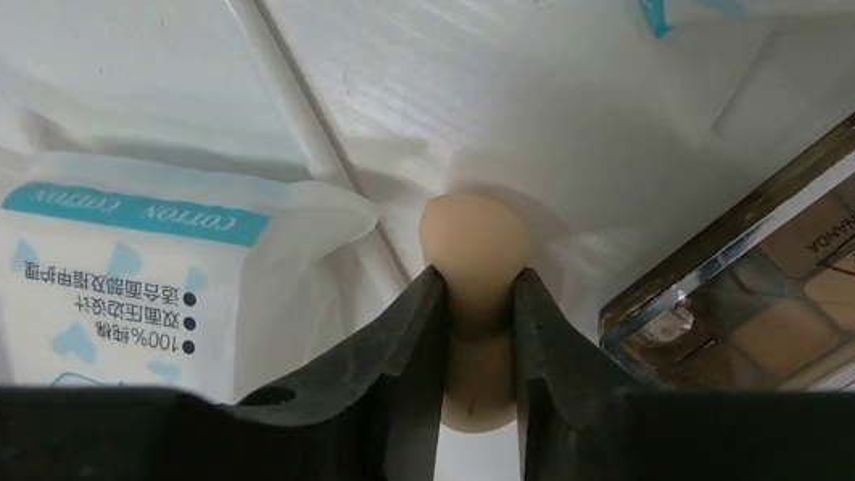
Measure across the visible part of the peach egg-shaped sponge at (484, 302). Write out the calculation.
Physical span ≈ 5.5 cm
Edges: (470, 193), (500, 426)
Span in the image = √((500 - 470)² + (426 - 193)²) = 235 px
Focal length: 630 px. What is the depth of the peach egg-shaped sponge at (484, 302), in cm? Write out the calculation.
Depth = focal length · physical span / span in the image = 630 · 5.5 / 235 = 14.7 cm
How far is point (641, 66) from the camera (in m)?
0.134
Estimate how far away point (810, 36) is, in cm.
12.6
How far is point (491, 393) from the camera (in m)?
0.143
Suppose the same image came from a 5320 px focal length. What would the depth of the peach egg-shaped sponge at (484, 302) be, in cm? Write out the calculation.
Depth = focal length · physical span / span in the image = 5320 · 5.5 / 235 = 124.5 cm
